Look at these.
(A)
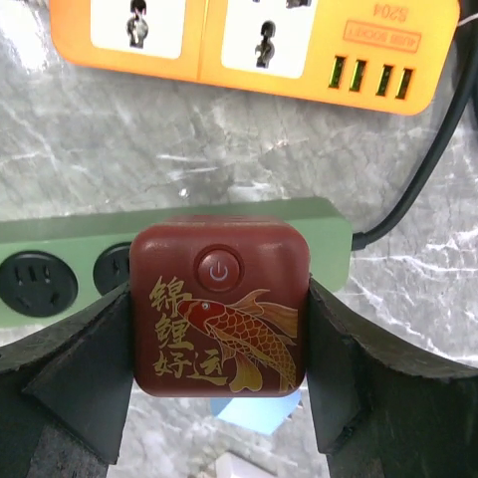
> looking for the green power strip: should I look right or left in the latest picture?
Left.
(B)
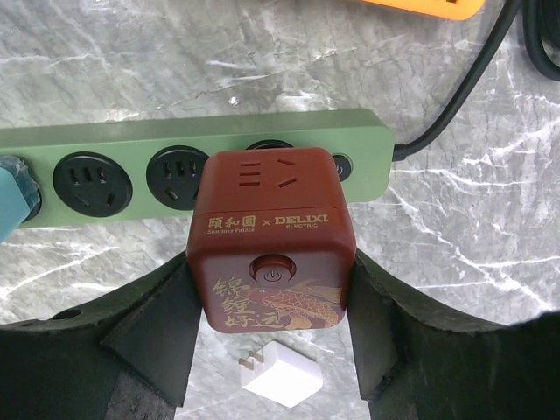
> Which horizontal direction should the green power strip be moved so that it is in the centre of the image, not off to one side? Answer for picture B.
Right.
